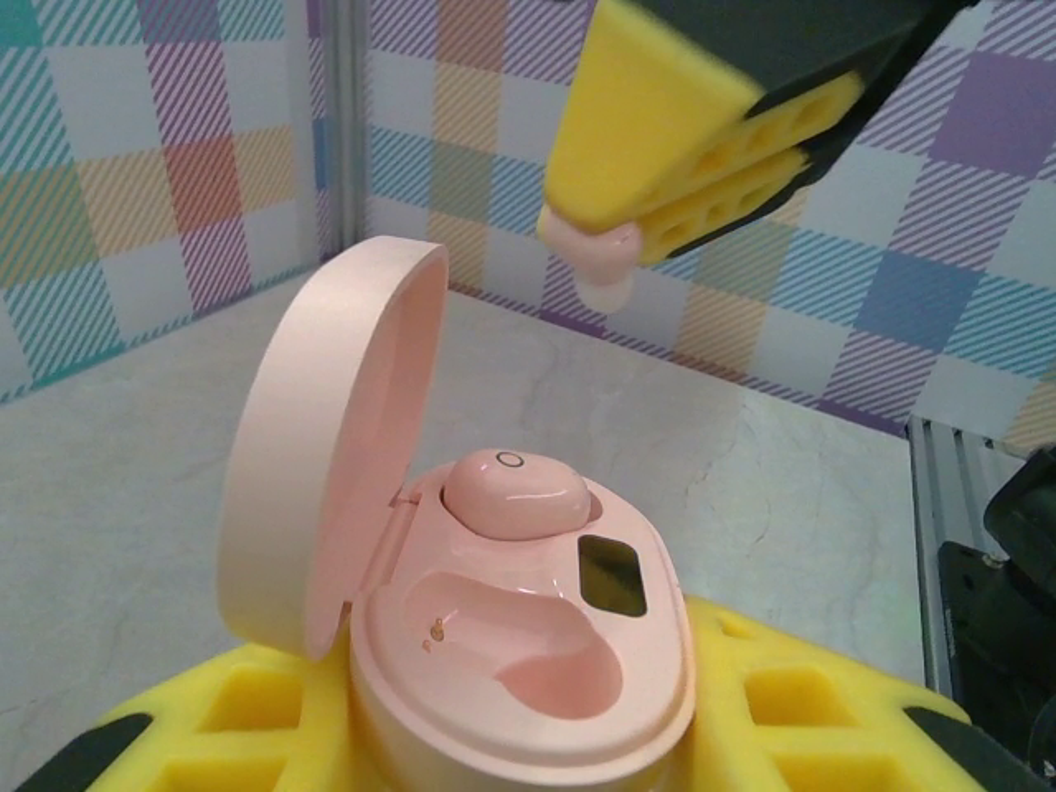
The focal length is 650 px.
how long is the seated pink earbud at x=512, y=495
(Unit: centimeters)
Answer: 2.2 centimeters.
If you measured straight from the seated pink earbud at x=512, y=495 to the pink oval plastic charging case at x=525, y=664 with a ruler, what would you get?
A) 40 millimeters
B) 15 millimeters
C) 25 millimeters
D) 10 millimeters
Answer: C) 25 millimeters
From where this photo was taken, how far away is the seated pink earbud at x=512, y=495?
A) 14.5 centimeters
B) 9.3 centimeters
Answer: B) 9.3 centimeters
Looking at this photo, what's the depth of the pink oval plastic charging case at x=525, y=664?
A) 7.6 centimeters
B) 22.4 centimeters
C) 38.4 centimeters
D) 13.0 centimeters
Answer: A) 7.6 centimeters
